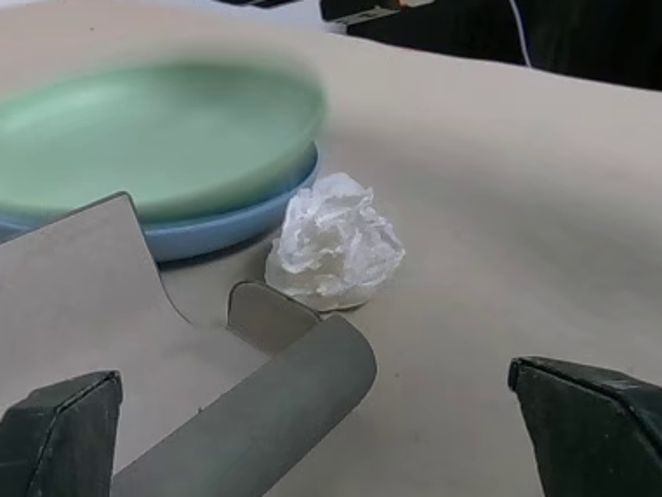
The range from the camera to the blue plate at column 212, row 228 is 276 millimeters.
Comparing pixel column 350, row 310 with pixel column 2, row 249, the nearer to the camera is pixel column 2, row 249.
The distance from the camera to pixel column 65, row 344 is 211 millimeters.
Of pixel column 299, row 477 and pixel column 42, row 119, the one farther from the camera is pixel column 42, row 119.
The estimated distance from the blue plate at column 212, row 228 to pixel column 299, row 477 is 122 millimeters.
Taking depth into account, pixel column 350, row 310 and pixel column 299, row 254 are 29 millimeters apart.
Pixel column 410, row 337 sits 247 millimeters from the camera.
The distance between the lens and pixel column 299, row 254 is 266 millimeters.
